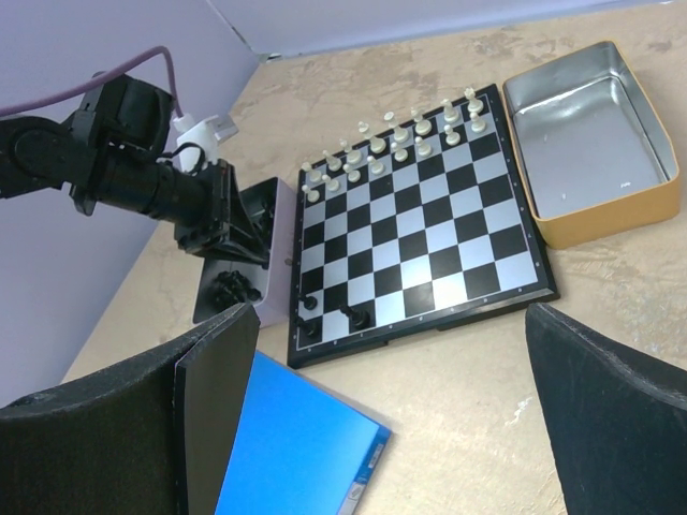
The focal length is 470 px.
[request] What's the 3D distance point [501, 55] to point [685, 299]?
[reply] 0.380 meters
[request] how far is it point [136, 74] to point [32, 311]
[reply] 0.398 meters
[request] I'd like to know which is nearer the camera: point [685, 299] or point [32, 311].
[reply] point [685, 299]
[request] What's the camera's distance to point [501, 55]?
[reply] 0.569 meters
